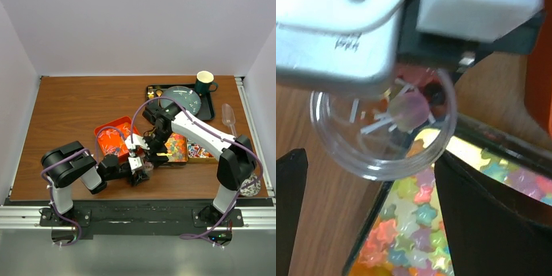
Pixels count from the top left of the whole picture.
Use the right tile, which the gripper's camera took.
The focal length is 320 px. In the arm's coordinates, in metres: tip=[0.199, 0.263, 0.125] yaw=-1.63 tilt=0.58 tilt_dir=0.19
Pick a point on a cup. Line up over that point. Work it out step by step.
Cup: pixel (381, 130)
Spot straight below the gripper: (368, 155)
Error right in the image ≈ 0.001 m
Error up in the image ≈ -0.002 m
Image right, in the arm's axes = (cos(yaw), sin(yaw)) = (cos(-1.63), sin(-1.63)) = (-0.059, -0.998)
Image up, in the arm's axes = (-sin(yaw), cos(yaw)) = (0.998, -0.059)
Move = error right × image right + error up × image up = 0.001 × (-0.059, -0.998) + (-0.002) × (0.998, -0.059) = (-0.002, -0.001) m
New position = tip + move = (0.199, 0.263) + (-0.002, -0.001) = (0.197, 0.262) m
Length of the move = √((-0.002)² + (-0.001)²) = 0.002 m
Lined up already (within 0.02 m)? 0.002 < 0.02, so yes
